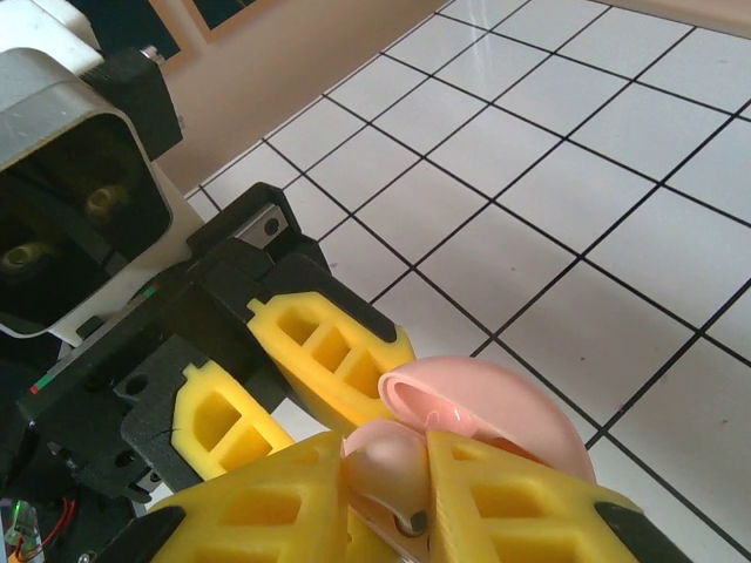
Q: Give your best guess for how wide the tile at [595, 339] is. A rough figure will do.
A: The real width of the tile at [595, 339] is roughly 9 cm.
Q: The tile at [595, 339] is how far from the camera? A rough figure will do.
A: The tile at [595, 339] lies at roughly 34 cm from the camera.
